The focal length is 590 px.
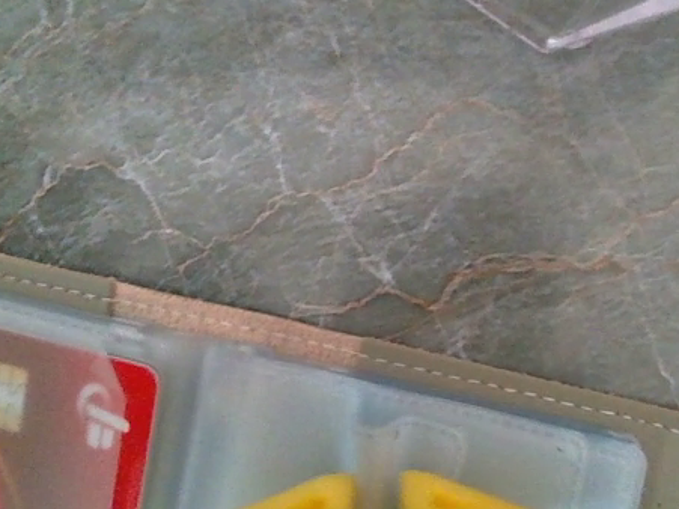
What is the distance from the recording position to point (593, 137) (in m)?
0.09

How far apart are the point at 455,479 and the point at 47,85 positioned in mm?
100

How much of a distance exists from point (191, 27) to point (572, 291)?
3.07 inches

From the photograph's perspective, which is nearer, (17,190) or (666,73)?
(666,73)

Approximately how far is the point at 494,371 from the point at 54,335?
72 mm

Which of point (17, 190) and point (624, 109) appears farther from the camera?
point (17, 190)

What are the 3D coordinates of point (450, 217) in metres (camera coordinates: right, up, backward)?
(0.018, 0.006, -0.096)

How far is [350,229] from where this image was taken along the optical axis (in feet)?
0.33

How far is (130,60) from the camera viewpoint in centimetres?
10.7

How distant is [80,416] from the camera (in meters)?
0.10

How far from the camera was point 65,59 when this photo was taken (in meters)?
0.11

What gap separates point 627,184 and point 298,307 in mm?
57

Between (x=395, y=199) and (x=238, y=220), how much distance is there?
0.03 m

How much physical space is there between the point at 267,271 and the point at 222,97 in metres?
0.03

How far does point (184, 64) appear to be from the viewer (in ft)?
0.34

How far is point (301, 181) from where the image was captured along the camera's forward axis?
0.331 feet

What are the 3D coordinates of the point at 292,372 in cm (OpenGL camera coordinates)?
(-0.8, -2.0, -10.1)

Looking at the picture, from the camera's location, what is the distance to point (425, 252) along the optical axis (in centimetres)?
9.7

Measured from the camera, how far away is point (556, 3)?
0.300 ft

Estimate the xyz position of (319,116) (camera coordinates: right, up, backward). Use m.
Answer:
(-0.003, 0.023, -0.100)
